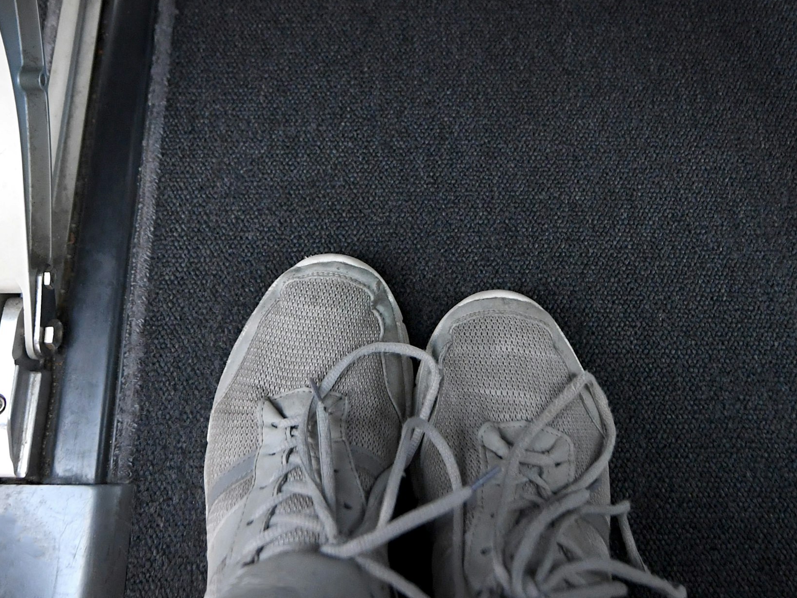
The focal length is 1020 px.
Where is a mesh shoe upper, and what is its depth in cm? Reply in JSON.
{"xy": [287, 408], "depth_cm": 43.9}
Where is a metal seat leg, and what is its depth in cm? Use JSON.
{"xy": [24, 179], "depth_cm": 40.5}
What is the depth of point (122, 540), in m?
0.44
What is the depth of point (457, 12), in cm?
52.7
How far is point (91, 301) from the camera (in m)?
0.47
